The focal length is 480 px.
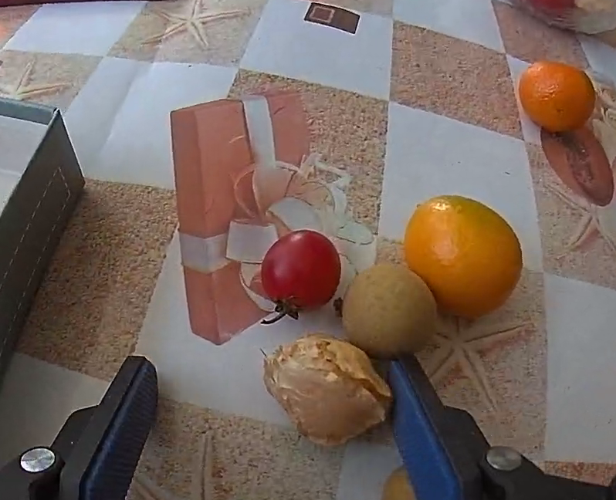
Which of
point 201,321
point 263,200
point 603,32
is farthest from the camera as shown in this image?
point 603,32

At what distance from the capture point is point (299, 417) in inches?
4.23

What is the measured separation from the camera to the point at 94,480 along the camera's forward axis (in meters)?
0.068

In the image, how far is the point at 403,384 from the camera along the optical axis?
0.106 m

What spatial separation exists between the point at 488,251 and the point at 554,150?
102 mm

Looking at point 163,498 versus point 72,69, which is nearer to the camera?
point 163,498

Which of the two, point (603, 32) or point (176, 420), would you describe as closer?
point (176, 420)

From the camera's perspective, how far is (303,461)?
0.117 meters

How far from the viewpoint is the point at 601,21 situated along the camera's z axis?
0.754 ft

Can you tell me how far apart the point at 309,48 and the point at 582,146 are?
136mm

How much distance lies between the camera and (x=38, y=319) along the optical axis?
4.94 inches

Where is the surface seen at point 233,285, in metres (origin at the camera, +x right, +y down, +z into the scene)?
(-0.022, 0.010, 0.139)

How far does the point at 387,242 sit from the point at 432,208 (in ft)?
0.084

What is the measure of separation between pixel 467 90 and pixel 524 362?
12.3 cm

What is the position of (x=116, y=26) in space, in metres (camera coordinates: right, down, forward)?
(-0.090, -0.107, 0.196)

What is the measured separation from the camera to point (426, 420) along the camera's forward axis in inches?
3.56

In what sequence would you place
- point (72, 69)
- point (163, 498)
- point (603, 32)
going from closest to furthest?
point (163, 498), point (72, 69), point (603, 32)

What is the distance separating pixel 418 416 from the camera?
0.304 ft

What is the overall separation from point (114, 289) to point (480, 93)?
174mm

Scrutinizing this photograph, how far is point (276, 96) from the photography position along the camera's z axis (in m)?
0.179

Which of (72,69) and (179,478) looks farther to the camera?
(72,69)

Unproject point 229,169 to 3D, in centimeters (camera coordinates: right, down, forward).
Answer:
(-2.7, -2.8, 15.9)

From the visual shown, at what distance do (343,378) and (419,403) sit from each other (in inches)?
0.73
